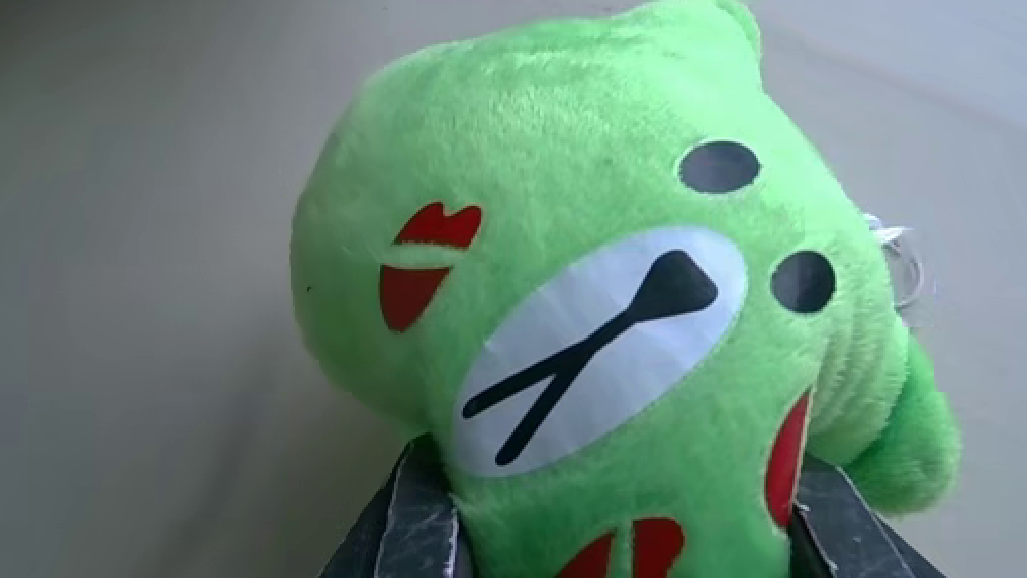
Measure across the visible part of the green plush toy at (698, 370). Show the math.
Physical size ≈ 4.7 cm
Endpoints: (452, 483), (889, 284)
Size in the image = √((889 − 452)² + (483 − 284)²) = 480 px
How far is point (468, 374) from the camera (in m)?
0.07
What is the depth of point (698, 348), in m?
0.07
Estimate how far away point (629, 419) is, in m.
0.07
